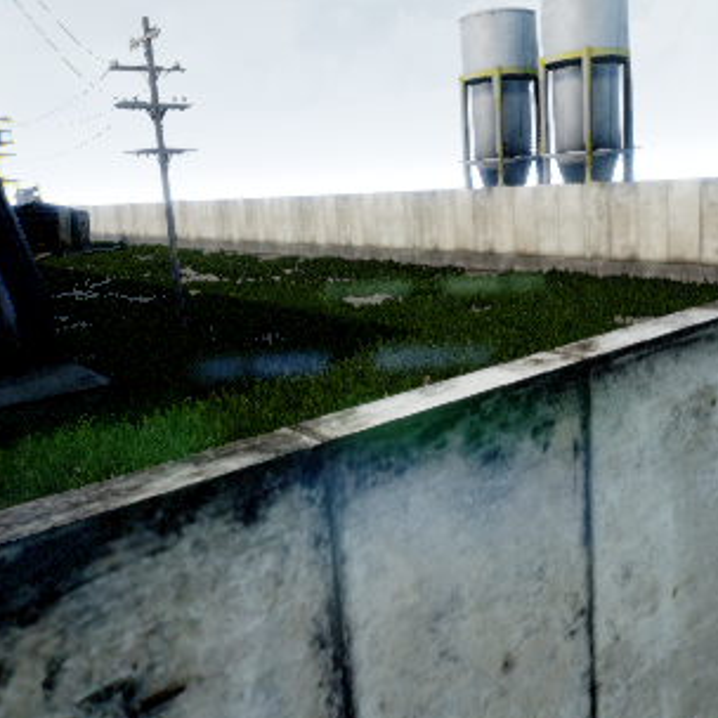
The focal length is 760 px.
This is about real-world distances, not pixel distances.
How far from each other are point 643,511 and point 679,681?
104 cm

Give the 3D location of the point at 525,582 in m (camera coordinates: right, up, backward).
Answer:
(0.65, -0.85, -2.93)

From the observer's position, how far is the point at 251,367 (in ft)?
60.7

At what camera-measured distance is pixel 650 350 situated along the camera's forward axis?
3.22 metres

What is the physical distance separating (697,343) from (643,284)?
77.8 ft

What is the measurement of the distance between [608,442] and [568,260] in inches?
1106

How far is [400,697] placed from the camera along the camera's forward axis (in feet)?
8.61

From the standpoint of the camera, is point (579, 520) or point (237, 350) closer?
point (579, 520)

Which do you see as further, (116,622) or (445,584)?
(445,584)

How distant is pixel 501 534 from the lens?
2.81 metres

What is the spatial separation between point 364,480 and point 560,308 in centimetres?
2052

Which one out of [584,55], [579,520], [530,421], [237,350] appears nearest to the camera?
[530,421]

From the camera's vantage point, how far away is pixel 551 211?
30062mm

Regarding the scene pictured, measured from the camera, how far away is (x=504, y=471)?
2773 mm

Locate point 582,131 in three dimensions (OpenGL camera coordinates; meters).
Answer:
(10.85, 11.05, -35.45)

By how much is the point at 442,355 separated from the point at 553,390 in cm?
1547

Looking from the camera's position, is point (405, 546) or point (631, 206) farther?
point (631, 206)

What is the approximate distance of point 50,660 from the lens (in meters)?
1.90

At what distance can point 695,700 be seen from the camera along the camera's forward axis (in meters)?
3.88

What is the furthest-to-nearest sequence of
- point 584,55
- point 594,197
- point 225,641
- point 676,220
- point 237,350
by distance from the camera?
1. point 584,55
2. point 594,197
3. point 676,220
4. point 237,350
5. point 225,641

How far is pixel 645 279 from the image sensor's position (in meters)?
26.7

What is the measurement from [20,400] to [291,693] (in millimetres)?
14789

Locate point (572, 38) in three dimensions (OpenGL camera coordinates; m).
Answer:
(10.08, 15.03, -34.17)
